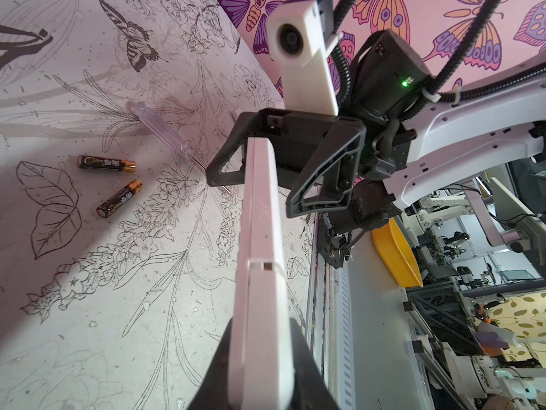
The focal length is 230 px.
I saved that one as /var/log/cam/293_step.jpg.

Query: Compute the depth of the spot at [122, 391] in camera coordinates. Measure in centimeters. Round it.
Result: 16cm
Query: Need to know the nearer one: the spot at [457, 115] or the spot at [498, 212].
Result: the spot at [457, 115]
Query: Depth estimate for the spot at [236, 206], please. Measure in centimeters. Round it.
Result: 32cm
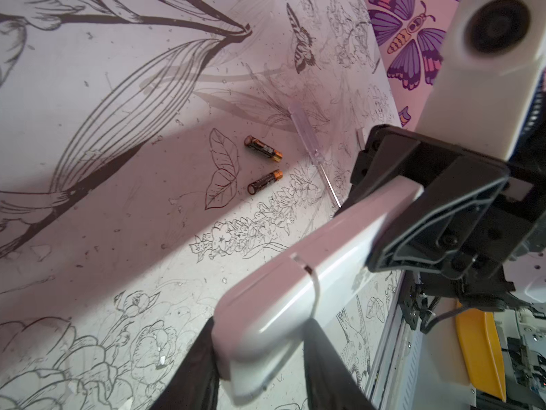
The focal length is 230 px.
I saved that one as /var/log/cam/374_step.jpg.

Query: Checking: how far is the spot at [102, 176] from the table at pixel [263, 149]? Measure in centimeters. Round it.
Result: 13cm
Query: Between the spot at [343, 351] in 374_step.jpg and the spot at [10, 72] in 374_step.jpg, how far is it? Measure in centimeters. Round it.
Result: 36cm
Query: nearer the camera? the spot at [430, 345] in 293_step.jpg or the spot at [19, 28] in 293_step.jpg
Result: the spot at [19, 28] in 293_step.jpg
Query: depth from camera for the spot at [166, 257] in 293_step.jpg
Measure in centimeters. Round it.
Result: 21cm
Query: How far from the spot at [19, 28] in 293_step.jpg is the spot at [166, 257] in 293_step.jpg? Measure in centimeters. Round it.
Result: 22cm
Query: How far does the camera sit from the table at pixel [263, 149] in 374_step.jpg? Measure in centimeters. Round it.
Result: 22cm
